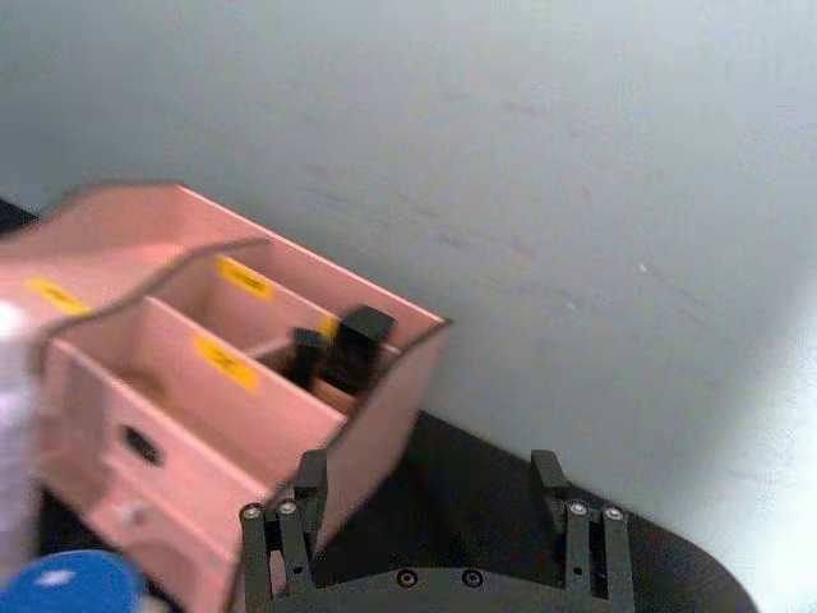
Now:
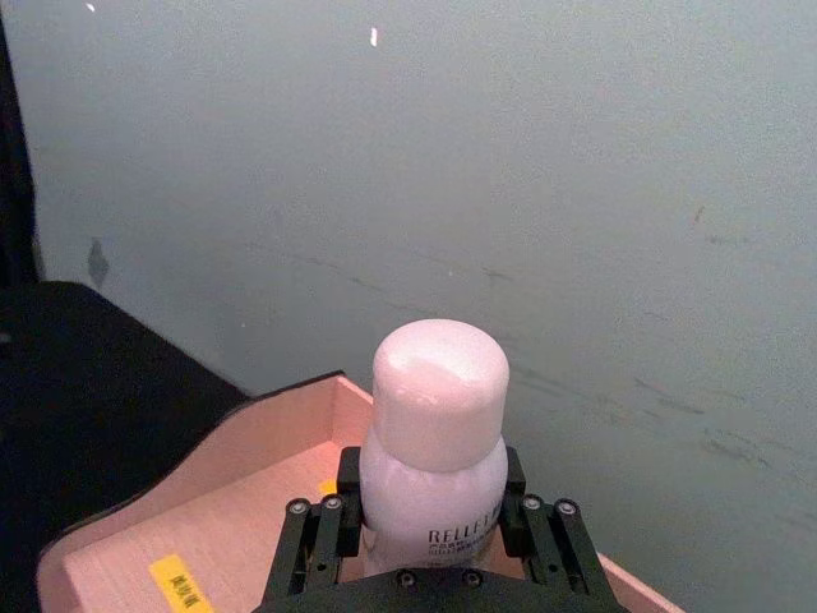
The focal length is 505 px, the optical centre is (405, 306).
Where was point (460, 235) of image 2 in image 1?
[285, 89]
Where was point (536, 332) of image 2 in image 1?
[337, 166]
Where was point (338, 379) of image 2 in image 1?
[179, 188]
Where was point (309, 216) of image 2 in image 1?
[155, 65]
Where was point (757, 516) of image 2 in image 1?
[461, 283]
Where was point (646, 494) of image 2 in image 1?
[402, 280]
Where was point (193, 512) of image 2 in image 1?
[56, 261]
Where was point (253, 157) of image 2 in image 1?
[98, 2]
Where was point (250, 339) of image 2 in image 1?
[87, 183]
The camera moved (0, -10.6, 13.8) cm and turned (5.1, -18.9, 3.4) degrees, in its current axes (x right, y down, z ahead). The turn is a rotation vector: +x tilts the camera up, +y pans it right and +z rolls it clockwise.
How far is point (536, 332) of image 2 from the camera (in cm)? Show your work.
In image 1: (337, 166)
Lens distortion: small
With the camera's turn undone = (337, 166) rotated by (-5.1, 18.9, -3.4) degrees = (498, 212)
Disparity in y = 212 − 332 = -120 px
Pixels from centre = 212 − 306 = -94 px
Depth = (focal length × move down − pixels from centre × move ahead) ÷ disparity = (505 × (-10.6) − (-94) × 13.8) ÷ (-120) = (-5353 − (-1297.2)) ÷ (-120) = -4055.8 ÷ (-120) = 33.8 cm
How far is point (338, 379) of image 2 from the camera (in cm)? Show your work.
In image 1: (179, 188)
Lens distortion: small
With the camera's turn undone = (179, 188) rotated by (-5.1, 18.9, -3.4) degrees = (356, 250)
Disparity in y = 250 − 379 = -129 px
Pixels from centre = 250 − 306 = -56 px
Depth = (focal length × move down − pixels from centre × move ahead) ÷ disparity = (505 × (-10.6) − (-56) × 13.8) ÷ (-129) = (-5353 − (-772.8)) ÷ (-129) = -4580.2 ÷ (-129) = 35.5 cm
